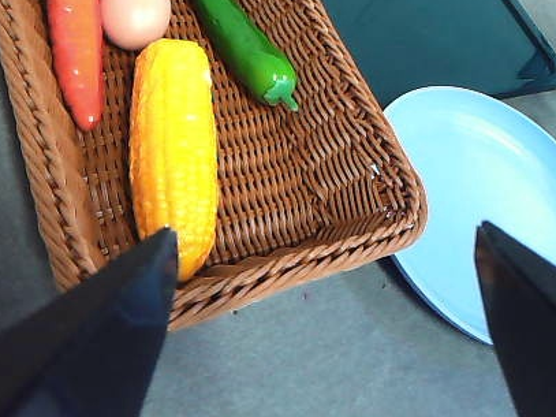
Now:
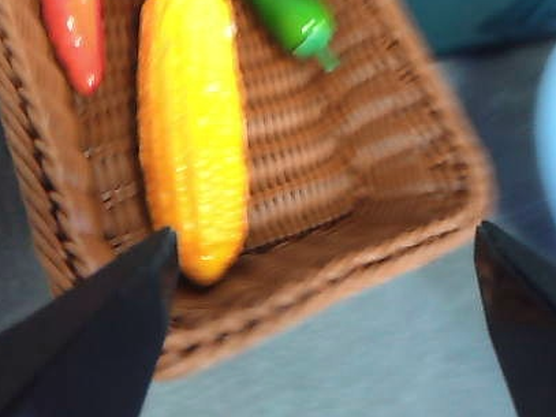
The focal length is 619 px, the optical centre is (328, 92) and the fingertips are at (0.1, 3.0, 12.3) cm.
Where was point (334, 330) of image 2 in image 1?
[296, 337]
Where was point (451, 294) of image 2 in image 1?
[396, 314]
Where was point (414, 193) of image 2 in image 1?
[368, 214]
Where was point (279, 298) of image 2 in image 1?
[237, 280]
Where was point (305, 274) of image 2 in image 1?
[263, 263]
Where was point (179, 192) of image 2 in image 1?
[160, 199]
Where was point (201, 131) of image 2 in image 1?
[180, 151]
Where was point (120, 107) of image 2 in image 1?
[115, 142]
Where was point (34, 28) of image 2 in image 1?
[47, 73]
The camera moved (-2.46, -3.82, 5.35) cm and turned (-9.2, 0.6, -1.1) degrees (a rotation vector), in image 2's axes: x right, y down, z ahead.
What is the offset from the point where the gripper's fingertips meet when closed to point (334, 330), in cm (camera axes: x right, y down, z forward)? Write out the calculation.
In image 1: (296, 337)
Lens distortion: small
Corrected for the turn = (296, 337) rotated by (9.2, -0.6, 1.1) degrees = (288, 227)
Disparity in y = 227 - 330 = -103 px
Pixels from centre = 227 - 92 = 135 px
Depth = (focal length * move down - pixels from centre * move ahead) / disparity = (619 * (-3.82) - 135 * 5.35) / (-103) = (-2364.58 - 722.25) / (-103) = -3086.83 / (-103) = 30.0 cm
Right of the camera = (x - centre x) * depth / focal length = (334 - 328) * 30.0 / 619 = 0.3 cm
Down from the camera = (y - centre y) * depth / focal length = (330 - 92) * 30.0 / 619 = 11.5 cm
Offset = (right, down, depth) - fingertips = (0.3, 11.5, 30.0) - (0.1, 3.0, 12.3) = (0.2, 8.5, 17.7) cm
If I closed now, would that point be between the fingertips? no
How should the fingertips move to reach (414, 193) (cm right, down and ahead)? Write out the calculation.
In image 1: (368, 214)
Lens distortion: small
Corrected for the turn = (368, 214) rotated by (9.2, -0.6, 1.1) degrees = (359, 114)
Disparity in y = 114 - 193 = -79 px
Pixels from centre = 114 - 92 = 22 px
Depth = (focal length * move down - pixels from centre * move ahead) / disparity = (619 * (-3.82) - 22 * 5.35) / (-79) = (-2364.58 - 117.7) / (-79) = -2482.28 / (-79) = 31.4 cm
Right of the camera = (x - centre x) * depth / focal length = (414 - 328) * 31.4 / 619 = 4.4 cm
Down from the camera = (y - centre y) * depth / focal length = (193 - 92) * 31.4 / 619 = 5.1 cm
Offset = (right, down, depth) - fingertips = (4.4, 5.1, 31.4) - (0.1, 3.0, 12.3) = (4.3, 2.1, 19.1) cm
If I closed now, would that point be between the fingertips? no
